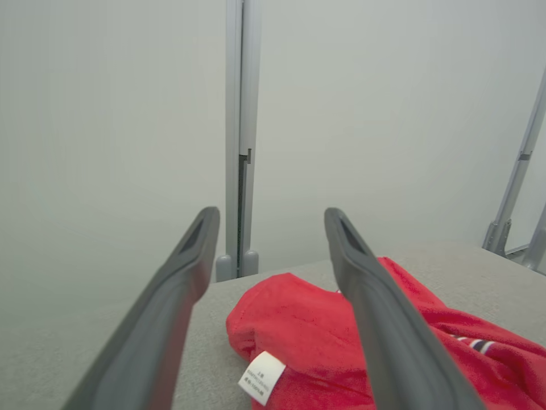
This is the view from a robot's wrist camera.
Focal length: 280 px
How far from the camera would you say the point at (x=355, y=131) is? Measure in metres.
I'd say 0.70 m.

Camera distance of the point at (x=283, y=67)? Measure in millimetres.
Approximately 580 mm.

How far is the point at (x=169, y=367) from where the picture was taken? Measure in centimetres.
Roughly 6 cm from the viewpoint.

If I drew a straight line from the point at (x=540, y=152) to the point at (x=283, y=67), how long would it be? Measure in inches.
My estimate is 42 in.

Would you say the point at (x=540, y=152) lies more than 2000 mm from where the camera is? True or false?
false

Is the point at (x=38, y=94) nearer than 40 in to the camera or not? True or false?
true

